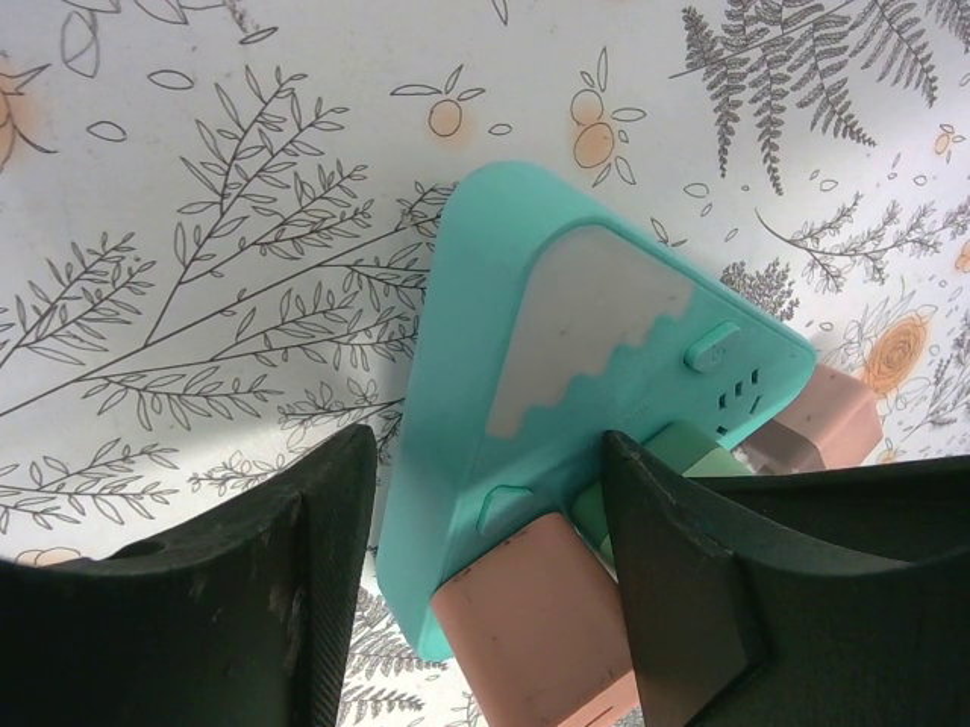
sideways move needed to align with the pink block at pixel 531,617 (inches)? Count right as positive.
0.4
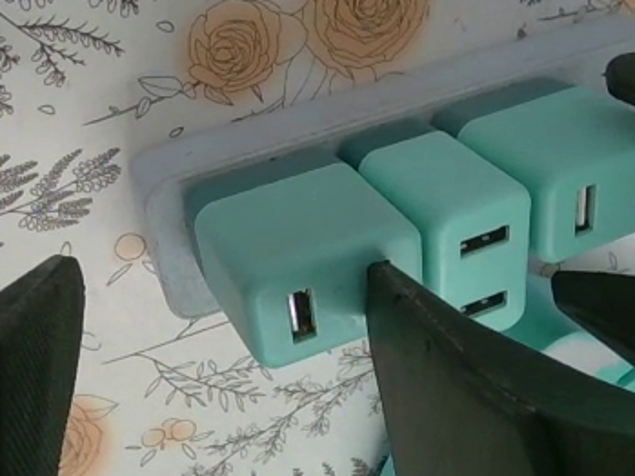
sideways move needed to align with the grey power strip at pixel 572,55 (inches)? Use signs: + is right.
4.3
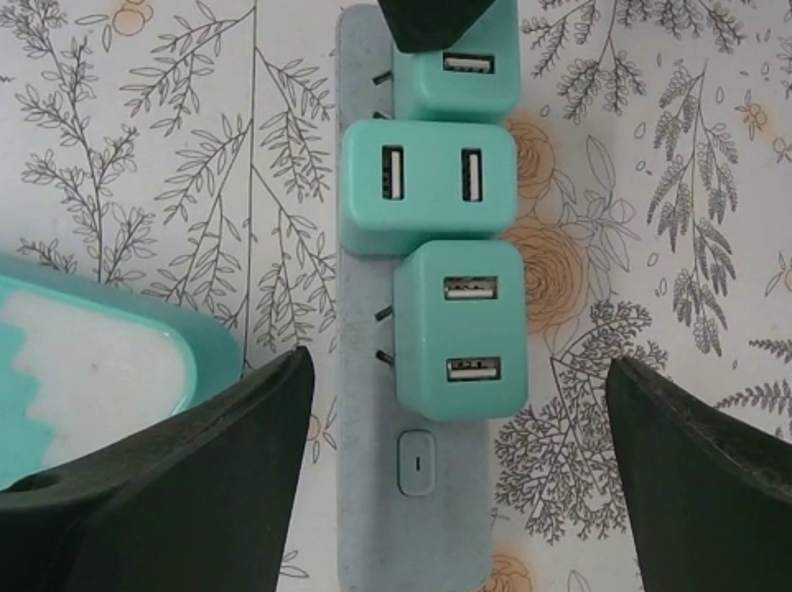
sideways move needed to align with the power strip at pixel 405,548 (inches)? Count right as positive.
-0.6
